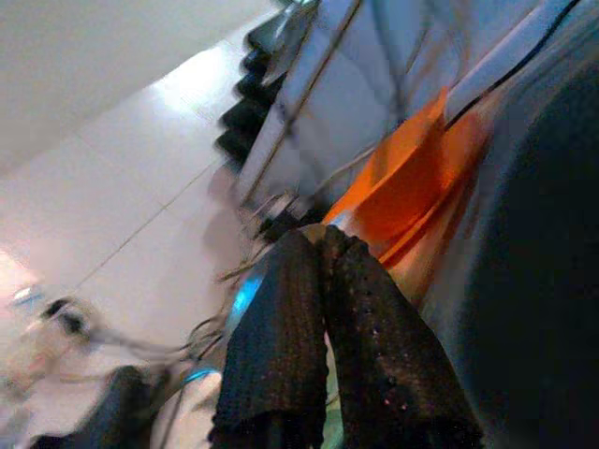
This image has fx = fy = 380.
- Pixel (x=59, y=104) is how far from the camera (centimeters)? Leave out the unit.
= 88.0
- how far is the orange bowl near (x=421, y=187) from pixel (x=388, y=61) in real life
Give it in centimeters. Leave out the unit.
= 22.5
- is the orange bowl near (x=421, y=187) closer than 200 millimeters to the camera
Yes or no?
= No
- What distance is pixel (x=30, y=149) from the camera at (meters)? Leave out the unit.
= 0.830
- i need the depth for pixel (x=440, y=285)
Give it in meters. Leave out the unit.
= 0.234
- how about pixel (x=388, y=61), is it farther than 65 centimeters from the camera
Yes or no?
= No
